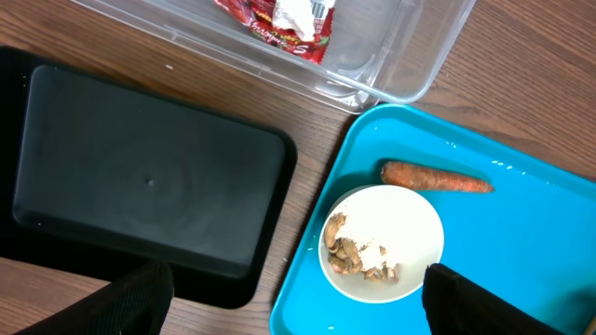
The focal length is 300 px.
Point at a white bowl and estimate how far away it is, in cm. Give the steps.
Pixel: (398, 207)
Endpoints: (319, 244), (443, 244)
Size in pixels = 443 − 319 = 124 px
Actual size ≈ 11.8 cm
Depth = focal length × actual size / size in pixels = 300 × 11.8 / 124 = 28.5 cm
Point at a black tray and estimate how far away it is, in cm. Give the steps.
Pixel: (154, 178)
Endpoints: (94, 277), (151, 94)
Size in pixels = √((151 − 94)² + (277 − 94)²) = 192 px
Actual size ≈ 19.4 cm
Depth = focal length × actual size / size in pixels = 300 × 19.4 / 192 = 30.3 cm
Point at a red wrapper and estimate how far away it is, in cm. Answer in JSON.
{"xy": [249, 13], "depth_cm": 24.7}
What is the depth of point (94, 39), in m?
0.28
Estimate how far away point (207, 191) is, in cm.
31.4
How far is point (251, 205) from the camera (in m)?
0.32
